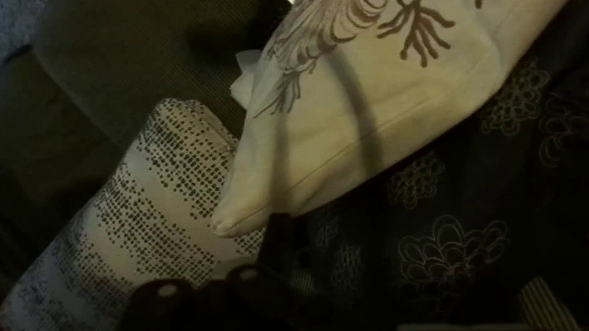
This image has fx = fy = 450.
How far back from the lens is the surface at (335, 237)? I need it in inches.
15.2in or so.
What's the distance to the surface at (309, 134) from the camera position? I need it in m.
Maybe 0.314m.
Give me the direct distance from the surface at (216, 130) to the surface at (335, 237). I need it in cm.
Estimated: 32.1cm.
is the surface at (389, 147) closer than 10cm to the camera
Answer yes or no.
no
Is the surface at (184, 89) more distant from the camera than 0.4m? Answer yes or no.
yes
